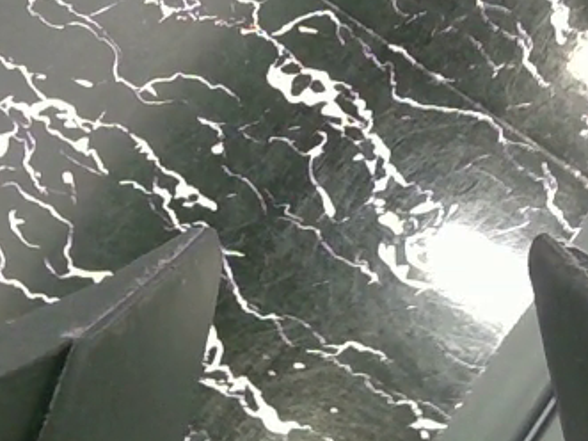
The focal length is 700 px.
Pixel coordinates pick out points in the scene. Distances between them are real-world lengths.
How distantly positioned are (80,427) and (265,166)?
0.324 metres

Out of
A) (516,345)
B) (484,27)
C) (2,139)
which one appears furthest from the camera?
(2,139)

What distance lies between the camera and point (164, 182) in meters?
0.418

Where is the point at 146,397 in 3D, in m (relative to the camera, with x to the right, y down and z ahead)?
(-0.022, 0.027, 0.113)

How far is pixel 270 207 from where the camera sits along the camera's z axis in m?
0.405

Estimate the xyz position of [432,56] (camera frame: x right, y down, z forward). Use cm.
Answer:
(8.3, -9.9, 40.5)

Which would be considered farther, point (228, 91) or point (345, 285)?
point (228, 91)

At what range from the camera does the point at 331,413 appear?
38.1 cm

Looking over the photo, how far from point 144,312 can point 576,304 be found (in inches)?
2.82

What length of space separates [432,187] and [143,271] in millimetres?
293

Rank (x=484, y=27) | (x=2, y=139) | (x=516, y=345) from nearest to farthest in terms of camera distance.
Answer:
(x=516, y=345) → (x=484, y=27) → (x=2, y=139)

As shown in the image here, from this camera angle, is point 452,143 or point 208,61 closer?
point 452,143

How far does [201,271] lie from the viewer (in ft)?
0.470

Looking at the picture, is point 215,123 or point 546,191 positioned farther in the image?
point 215,123

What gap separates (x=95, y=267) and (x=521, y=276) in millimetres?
241

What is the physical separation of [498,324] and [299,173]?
0.141 metres

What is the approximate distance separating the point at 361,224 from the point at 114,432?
302 mm

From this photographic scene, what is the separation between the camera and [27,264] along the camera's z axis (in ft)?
1.385

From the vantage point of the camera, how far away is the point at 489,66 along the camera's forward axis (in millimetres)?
398

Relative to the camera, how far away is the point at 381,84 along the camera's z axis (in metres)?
0.407

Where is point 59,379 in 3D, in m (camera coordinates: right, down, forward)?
(-0.026, 0.018, 0.085)

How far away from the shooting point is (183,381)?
0.134 metres

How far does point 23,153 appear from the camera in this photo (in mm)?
435
